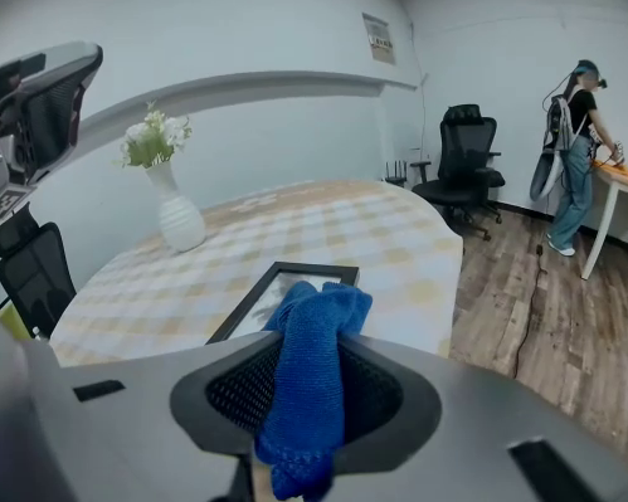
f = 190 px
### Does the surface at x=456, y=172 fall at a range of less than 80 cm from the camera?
Nope.

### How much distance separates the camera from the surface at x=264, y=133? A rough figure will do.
123 cm.

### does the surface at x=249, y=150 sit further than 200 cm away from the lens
Nope.

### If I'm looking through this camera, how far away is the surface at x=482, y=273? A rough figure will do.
106 cm.

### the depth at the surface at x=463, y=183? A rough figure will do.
131 cm.

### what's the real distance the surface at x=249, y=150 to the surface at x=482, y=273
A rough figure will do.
187 cm.

